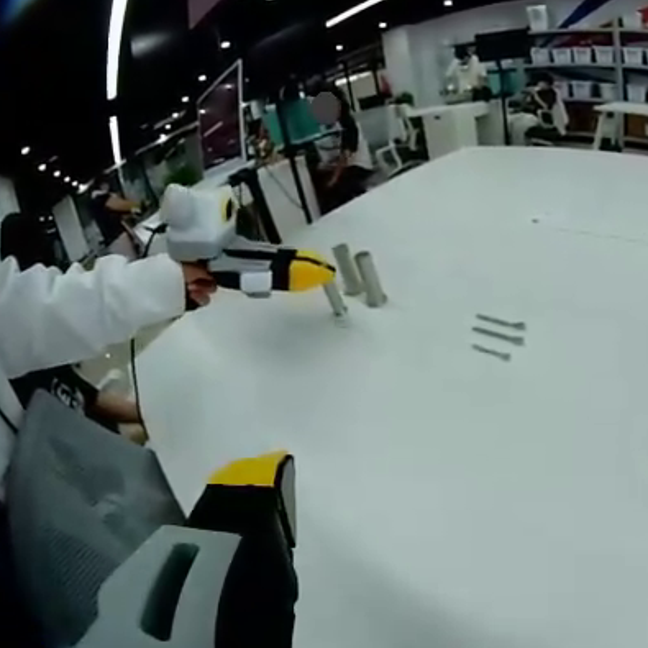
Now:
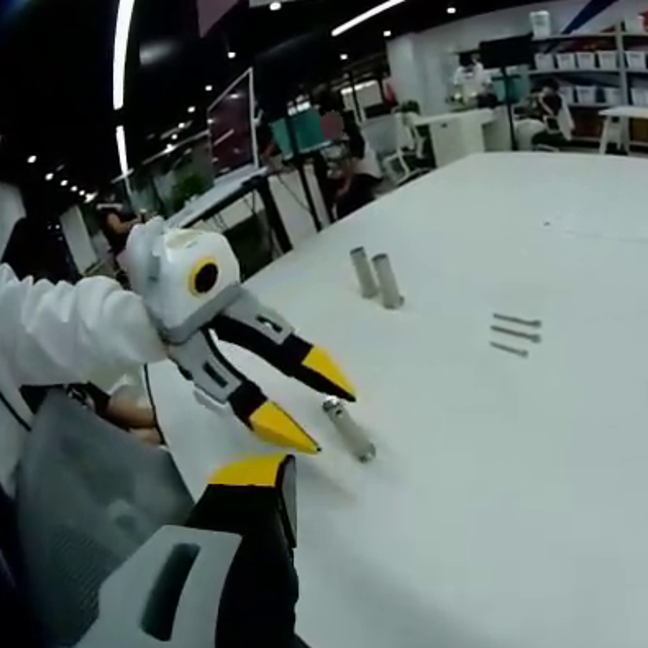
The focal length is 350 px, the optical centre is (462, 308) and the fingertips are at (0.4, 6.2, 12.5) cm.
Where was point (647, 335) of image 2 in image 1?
[635, 338]
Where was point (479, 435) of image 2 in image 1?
[461, 441]
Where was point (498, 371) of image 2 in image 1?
[481, 374]
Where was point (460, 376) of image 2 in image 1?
[441, 379]
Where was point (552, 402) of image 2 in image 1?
[535, 408]
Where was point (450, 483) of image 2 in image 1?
[432, 489]
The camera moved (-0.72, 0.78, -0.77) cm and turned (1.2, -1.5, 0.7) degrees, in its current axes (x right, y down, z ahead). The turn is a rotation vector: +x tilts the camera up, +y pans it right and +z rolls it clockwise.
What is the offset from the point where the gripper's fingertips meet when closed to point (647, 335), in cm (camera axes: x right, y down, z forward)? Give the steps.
In image 1: (635, 338)
Lens distortion: too large to triangulate
Estimated depth ≈ 30.0 cm
Right of the camera ≈ 17.6 cm
Down from the camera ≈ 2.6 cm
From the fingertips = (right, down, depth) - fingertips = (17.6, 2.6, 30.0) - (0.4, 6.2, 12.5) = (17.2, -3.6, 17.5) cm
Between the fingers? no
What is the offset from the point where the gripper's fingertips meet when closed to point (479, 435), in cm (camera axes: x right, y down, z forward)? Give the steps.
In image 1: (461, 441)
Lens distortion: too large to triangulate
Estimated depth ≈ 24.8 cm
Right of the camera ≈ 1.3 cm
Down from the camera ≈ 9.4 cm
From the fingertips = (right, down, depth) - fingertips = (1.3, 9.4, 24.8) - (0.4, 6.2, 12.5) = (0.9, 3.2, 12.3) cm
Between the fingers? no
